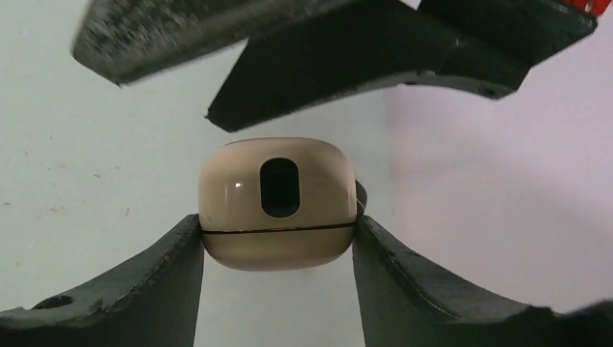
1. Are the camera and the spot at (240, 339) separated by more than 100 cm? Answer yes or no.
no
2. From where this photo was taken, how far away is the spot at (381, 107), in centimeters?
68.4 cm
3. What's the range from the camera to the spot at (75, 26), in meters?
0.302 m
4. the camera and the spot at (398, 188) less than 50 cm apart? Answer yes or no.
no
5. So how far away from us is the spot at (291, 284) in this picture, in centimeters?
47.7 cm
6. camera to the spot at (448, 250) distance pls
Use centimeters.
65.5 cm
